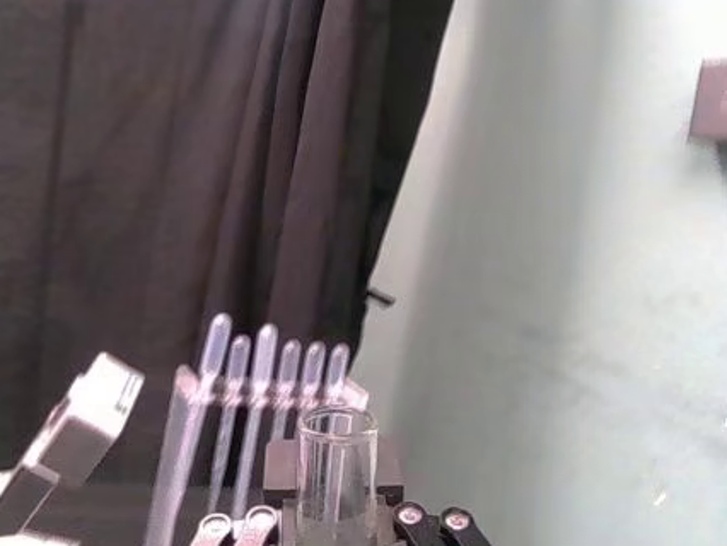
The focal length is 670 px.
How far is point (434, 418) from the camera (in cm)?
135.6
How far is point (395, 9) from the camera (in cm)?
117.9
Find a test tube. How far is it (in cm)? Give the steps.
Pixel: (342, 538)
Edges: (299, 500), (376, 500)
Size in the image = 376 - 299 = 77 px
Real size ≈ 1.7 cm
Distance from the camera = focal length · real size / size in the image = 670 · 1.7 / 77 = 14.8 cm
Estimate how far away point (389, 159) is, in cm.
123.8
